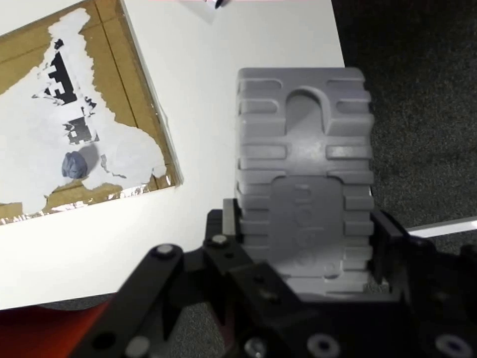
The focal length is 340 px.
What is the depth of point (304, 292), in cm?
14.0
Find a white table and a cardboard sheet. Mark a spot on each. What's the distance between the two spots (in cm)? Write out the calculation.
White table: pixel (201, 125), depth ≈ 36.1 cm
Cardboard sheet: pixel (110, 81), depth ≈ 36.4 cm
Gap across the image ≈ 10.8 cm
Depth gap = 36.4 - 36.1 = 0.3 cm
Straight-line distance = sqrt(gap across the image^2 + depth gap^2) = sqrt(10.8^2 + 0.3^2) = 10.8 cm
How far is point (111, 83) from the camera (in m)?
0.365
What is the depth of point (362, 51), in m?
0.966
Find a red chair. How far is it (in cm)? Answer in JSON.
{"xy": [27, 335], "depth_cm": 64.9}
